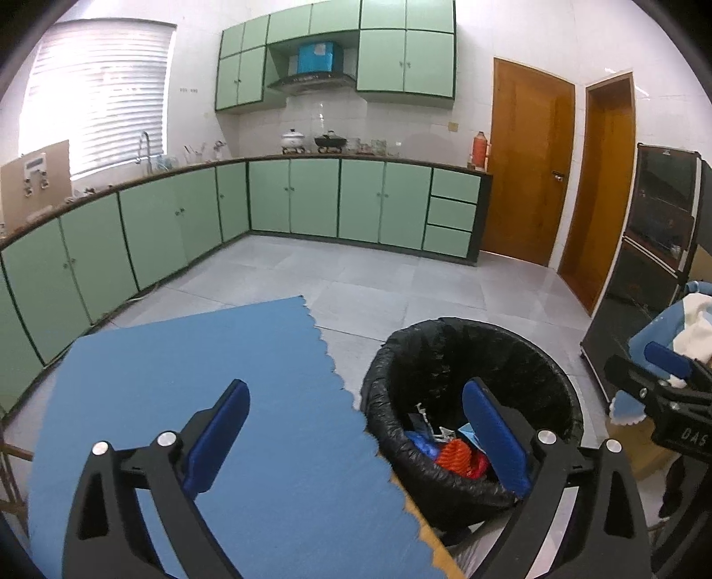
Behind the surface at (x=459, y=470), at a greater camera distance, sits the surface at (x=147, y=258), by 3.3 feet.
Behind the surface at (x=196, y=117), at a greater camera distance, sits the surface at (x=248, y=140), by 2.2 feet.
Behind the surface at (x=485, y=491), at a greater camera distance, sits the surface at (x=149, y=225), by 3.7 feet.
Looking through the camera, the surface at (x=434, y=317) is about 4.7 feet away.
